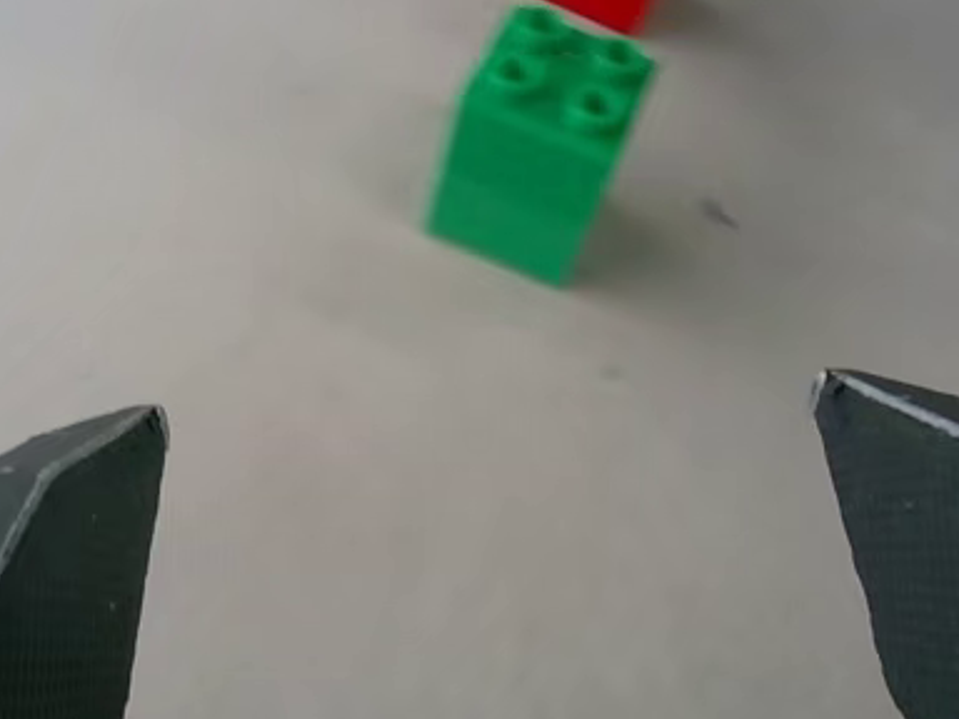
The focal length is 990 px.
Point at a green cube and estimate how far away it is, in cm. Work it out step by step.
Pixel: (553, 101)
Opposite edges: (488, 255), (580, 30)
Apparent size = sqrt((580 - 488)**2 + (255 - 30)**2) = 243 px
True size ~ 4.5 cm
Depth = focal length * true size / apparent size = 990 * 4.5 / 243 = 18.3 cm
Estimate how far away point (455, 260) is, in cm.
19.5
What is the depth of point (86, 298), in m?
0.178
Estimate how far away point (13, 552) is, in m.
0.068
